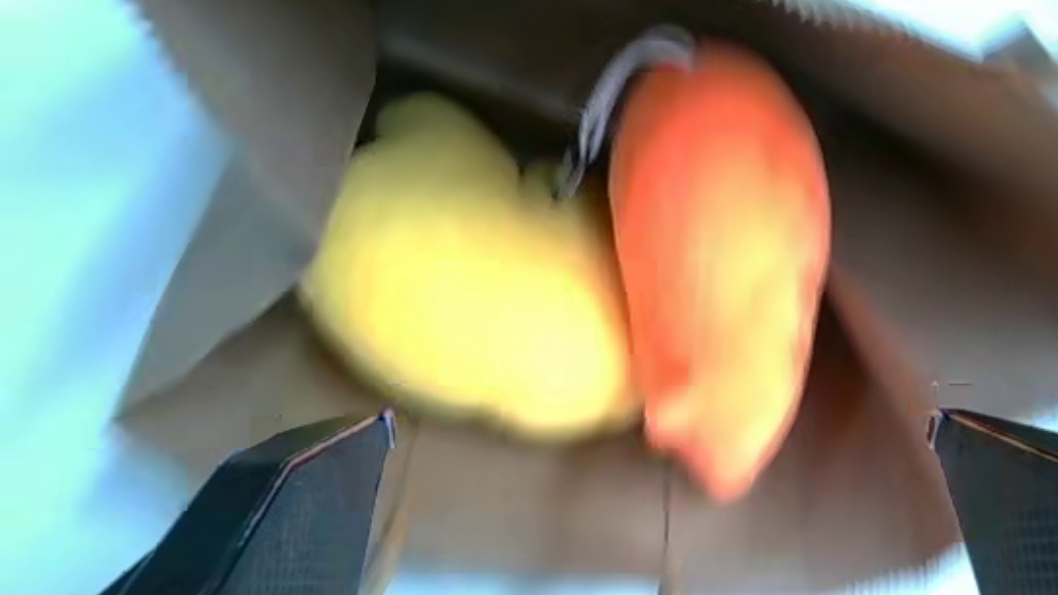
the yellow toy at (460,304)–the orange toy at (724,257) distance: 2in
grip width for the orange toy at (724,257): 2in
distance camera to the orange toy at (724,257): 6in
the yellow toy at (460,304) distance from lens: 7in
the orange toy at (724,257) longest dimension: 4in
